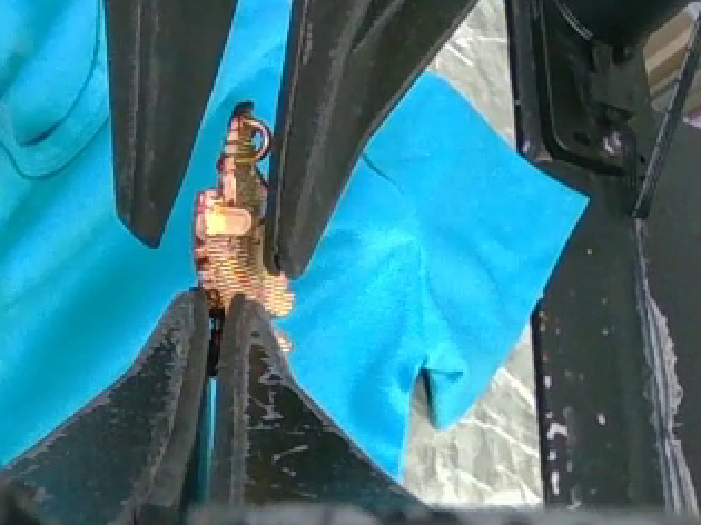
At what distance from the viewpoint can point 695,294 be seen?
489 millimetres

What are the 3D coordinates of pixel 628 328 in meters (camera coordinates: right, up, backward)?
(0.128, -0.030, -0.460)

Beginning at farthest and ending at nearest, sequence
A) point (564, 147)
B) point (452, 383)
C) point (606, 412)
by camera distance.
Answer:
point (564, 147) > point (606, 412) > point (452, 383)

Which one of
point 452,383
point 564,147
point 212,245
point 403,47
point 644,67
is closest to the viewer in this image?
point 212,245

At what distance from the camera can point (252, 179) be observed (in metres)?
0.154

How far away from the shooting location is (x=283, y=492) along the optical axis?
7.9cm

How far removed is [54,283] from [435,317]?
14.2cm

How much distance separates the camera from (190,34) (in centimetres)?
16.3

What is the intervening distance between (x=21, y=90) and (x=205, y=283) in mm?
199

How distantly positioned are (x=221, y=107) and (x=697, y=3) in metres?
0.268

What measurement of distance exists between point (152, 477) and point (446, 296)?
30.0cm

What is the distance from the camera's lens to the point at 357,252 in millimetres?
348

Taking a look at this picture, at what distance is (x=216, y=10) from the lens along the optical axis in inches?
6.84

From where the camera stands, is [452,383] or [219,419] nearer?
[219,419]

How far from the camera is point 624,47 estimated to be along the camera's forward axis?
1.693ft

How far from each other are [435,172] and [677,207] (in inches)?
6.35

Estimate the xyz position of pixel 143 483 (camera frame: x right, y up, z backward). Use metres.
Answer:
(-0.017, -0.018, -0.078)

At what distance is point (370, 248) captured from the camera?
0.350 meters

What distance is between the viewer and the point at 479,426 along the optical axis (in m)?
0.400

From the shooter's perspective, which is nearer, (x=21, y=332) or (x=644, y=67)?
(x=21, y=332)

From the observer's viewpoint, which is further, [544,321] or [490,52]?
[490,52]

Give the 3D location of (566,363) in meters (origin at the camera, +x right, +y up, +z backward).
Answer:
(0.093, -0.044, -0.434)

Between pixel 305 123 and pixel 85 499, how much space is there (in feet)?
0.280
